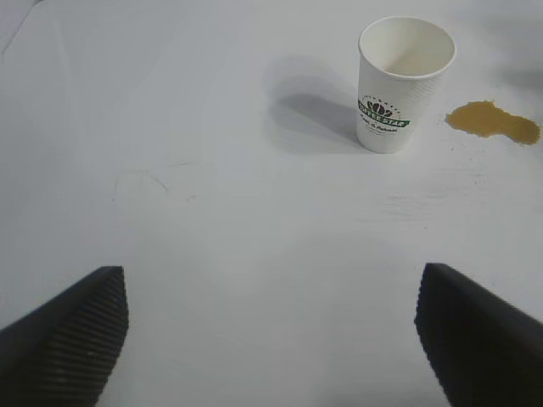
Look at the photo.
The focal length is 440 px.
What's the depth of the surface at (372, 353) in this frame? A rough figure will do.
It's about 14 in away.
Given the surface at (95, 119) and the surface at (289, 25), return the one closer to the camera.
The nearer one is the surface at (95, 119).
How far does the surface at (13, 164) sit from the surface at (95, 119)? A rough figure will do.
Close to 4 in.
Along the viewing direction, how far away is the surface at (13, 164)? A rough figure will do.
19 in, roughly.
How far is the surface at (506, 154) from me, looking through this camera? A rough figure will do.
Roughly 19 in from the viewpoint.
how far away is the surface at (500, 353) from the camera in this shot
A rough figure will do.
Looks like 3 in.
